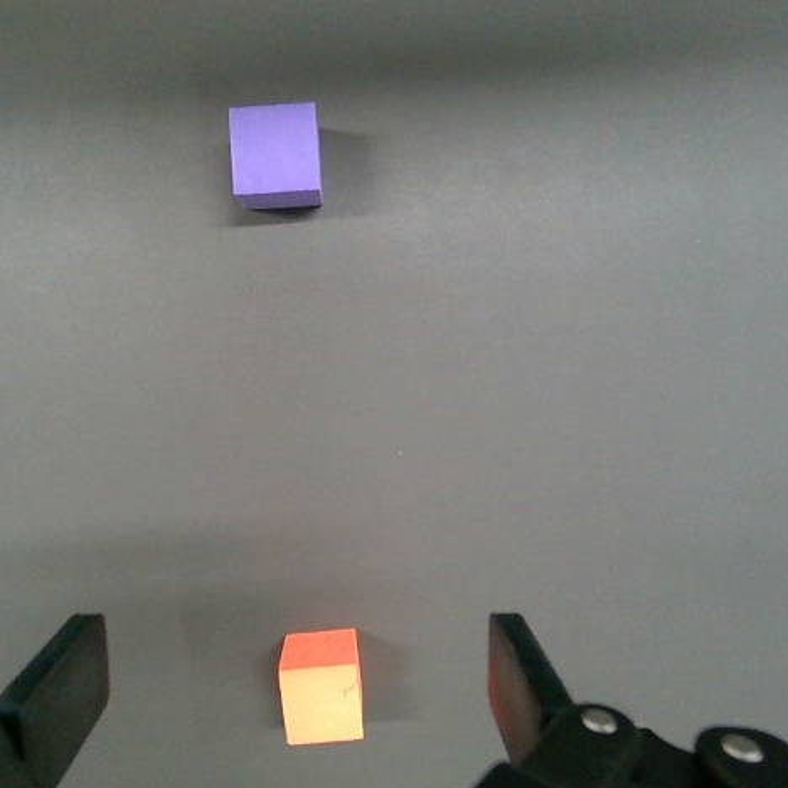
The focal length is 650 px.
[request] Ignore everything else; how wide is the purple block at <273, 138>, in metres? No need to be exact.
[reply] It measures about 0.06 m.
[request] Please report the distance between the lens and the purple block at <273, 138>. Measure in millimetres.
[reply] Close to 462 mm.
